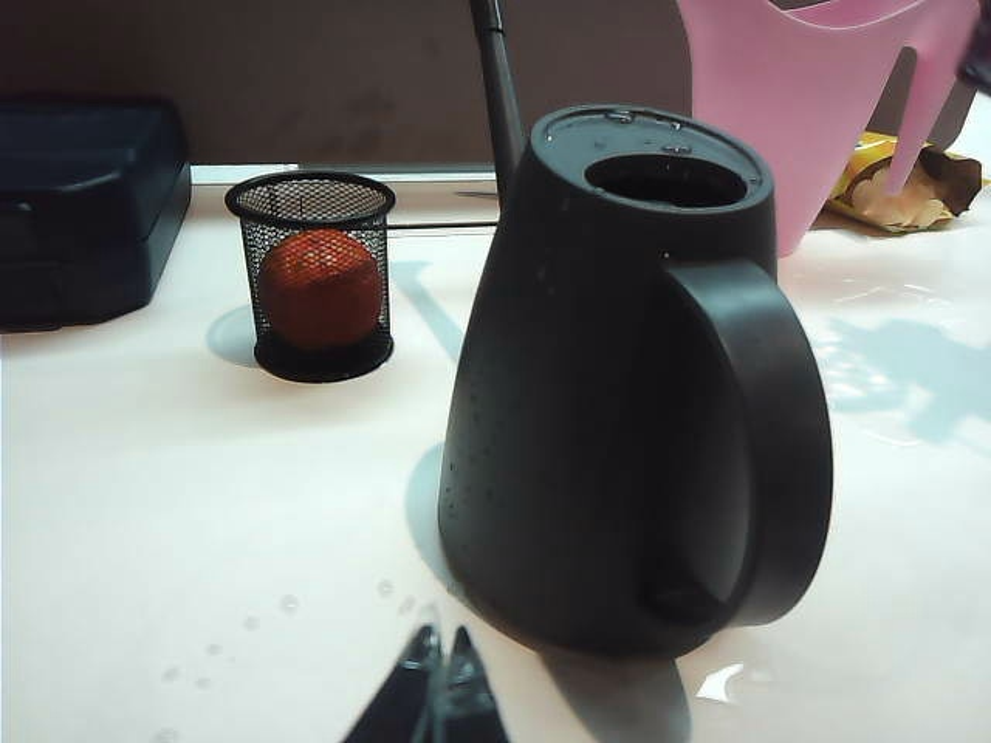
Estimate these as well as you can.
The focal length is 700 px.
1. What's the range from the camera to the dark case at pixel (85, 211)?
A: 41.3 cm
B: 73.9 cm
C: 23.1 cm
A: 41.3 cm
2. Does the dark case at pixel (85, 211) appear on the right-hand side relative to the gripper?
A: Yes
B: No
B: No
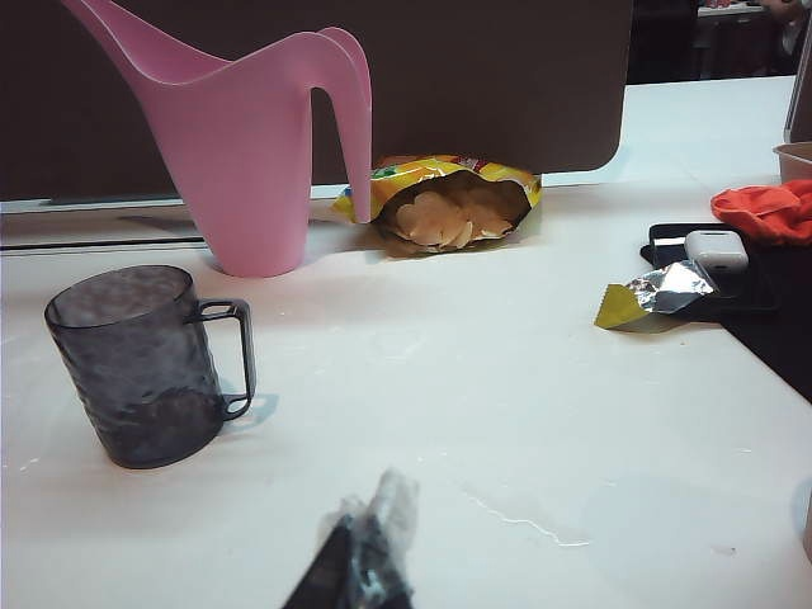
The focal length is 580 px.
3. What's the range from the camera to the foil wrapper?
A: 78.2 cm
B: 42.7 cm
B: 42.7 cm
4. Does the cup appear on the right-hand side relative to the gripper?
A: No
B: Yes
A: No
